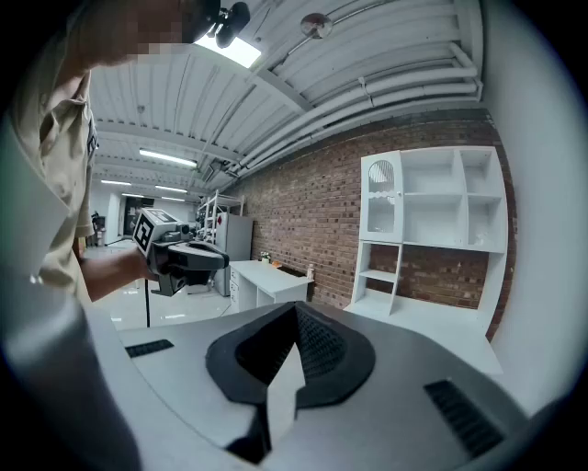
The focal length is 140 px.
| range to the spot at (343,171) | 1461 millimetres |
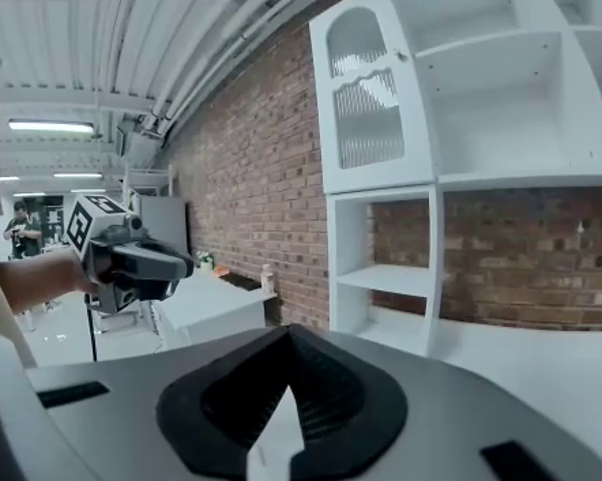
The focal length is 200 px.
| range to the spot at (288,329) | 108 millimetres |
